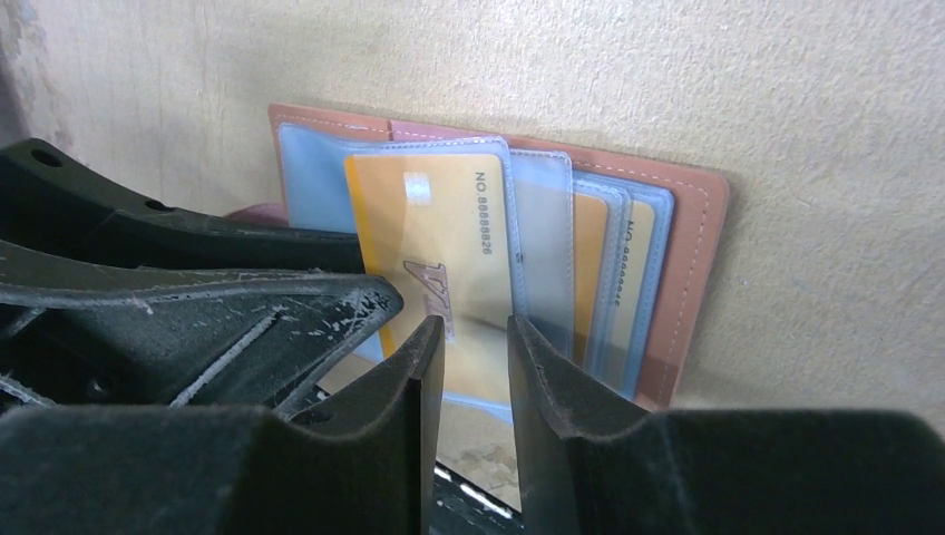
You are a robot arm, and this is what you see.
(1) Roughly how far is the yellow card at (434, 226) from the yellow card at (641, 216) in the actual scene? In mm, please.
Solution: 63 millimetres
